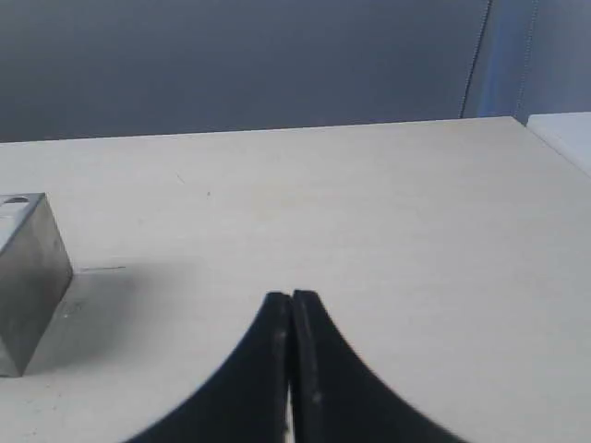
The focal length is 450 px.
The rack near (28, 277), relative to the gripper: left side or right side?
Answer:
Left
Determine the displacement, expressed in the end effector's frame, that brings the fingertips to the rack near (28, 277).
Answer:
Left 19.3cm / down 9.8cm / forward 19.8cm
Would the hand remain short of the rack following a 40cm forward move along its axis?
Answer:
No
